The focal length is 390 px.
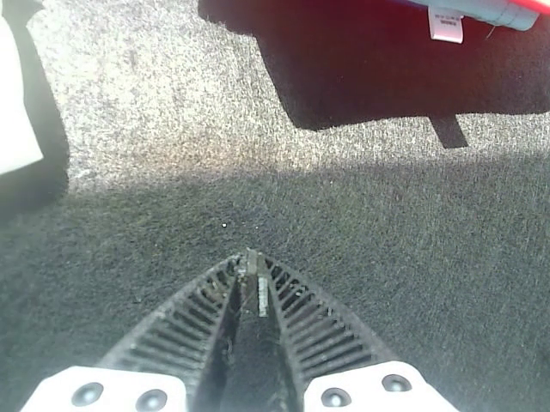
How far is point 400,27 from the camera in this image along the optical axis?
189 millimetres

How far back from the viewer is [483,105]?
194 millimetres

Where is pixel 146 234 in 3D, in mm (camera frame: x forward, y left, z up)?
(146, 46, -13)

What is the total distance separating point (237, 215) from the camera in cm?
15.5

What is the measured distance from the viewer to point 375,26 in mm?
186

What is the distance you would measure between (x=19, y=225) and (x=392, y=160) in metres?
0.150

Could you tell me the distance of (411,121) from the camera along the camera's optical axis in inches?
7.18

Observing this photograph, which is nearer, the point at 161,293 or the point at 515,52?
the point at 161,293

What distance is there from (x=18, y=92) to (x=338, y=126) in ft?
0.412

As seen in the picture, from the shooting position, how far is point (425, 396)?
0.074 metres

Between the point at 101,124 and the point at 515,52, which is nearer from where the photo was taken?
the point at 101,124

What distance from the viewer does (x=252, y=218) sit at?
15.6cm

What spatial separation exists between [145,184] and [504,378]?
0.570 ft

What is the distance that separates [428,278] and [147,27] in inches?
6.22

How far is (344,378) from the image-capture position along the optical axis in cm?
7.8

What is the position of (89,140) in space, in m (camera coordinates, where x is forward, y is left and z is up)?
(0.146, 0.068, 0.023)

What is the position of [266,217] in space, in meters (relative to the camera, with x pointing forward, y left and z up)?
(0.158, 0.002, -0.007)

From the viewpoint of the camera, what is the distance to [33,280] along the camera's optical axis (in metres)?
0.135

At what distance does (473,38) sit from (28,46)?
7.95 inches

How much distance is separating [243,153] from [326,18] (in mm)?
76
